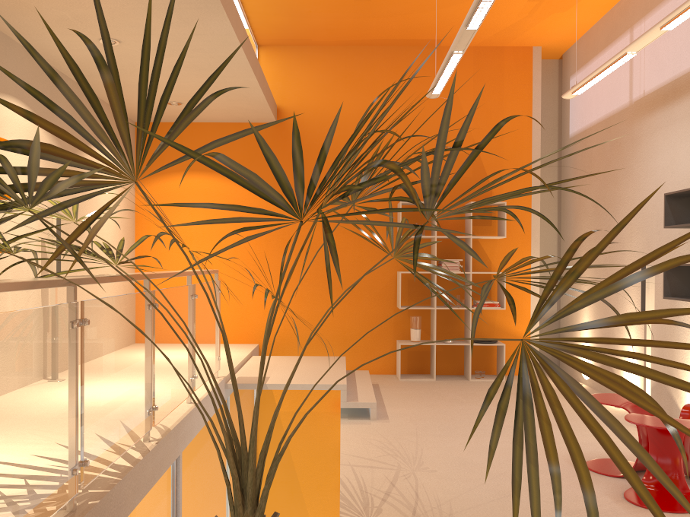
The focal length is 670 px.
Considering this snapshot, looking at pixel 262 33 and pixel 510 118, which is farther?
pixel 262 33

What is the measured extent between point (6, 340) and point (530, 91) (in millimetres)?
7077

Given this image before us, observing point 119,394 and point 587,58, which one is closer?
point 119,394

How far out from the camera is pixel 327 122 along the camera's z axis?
26.0ft

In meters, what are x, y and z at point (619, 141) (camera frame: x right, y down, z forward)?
(2.64, -1.12, 6.53)

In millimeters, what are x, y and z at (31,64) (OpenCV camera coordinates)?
(-2449, -1518, 5267)

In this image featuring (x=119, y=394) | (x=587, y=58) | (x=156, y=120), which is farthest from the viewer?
(x=587, y=58)

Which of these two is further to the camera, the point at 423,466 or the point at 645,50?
the point at 645,50

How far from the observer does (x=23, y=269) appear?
5.14 m

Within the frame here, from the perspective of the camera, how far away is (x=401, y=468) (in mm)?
4292

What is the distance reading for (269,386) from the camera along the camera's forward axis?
18.4 ft

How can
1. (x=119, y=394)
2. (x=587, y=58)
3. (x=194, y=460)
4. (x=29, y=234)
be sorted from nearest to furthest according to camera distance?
(x=29, y=234) < (x=119, y=394) < (x=194, y=460) < (x=587, y=58)

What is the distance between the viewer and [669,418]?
1.51 metres

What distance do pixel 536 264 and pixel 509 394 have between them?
21.1 ft

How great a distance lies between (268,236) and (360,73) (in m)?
2.19

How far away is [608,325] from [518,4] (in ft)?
18.6

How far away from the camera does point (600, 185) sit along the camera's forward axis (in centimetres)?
699

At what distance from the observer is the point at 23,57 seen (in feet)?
16.8

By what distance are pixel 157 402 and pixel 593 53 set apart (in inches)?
232

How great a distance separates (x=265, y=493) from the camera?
99.8 inches

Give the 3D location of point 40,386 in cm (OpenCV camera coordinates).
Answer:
(-102, 43, 223)

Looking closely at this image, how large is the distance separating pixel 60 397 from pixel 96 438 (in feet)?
1.43

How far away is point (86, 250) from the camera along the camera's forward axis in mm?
3073
